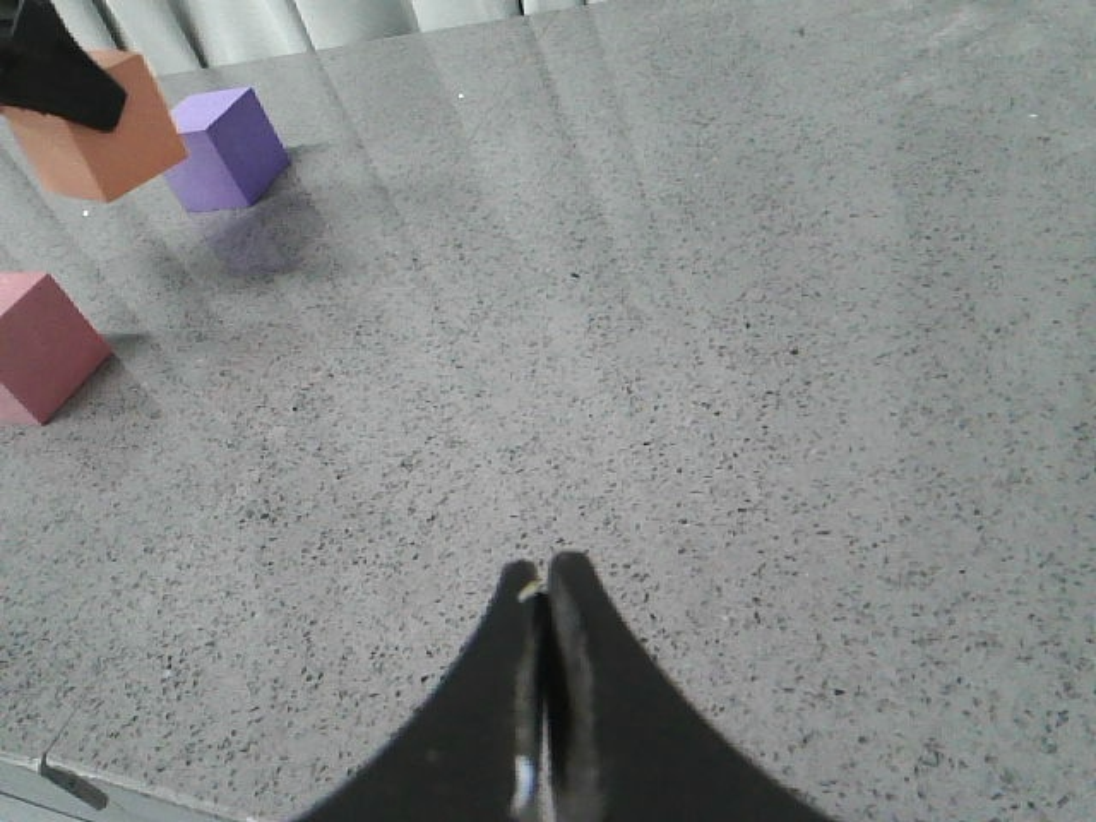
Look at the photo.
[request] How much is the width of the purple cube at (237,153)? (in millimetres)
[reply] 81 millimetres
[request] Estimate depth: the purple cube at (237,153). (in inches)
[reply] 22.7 inches
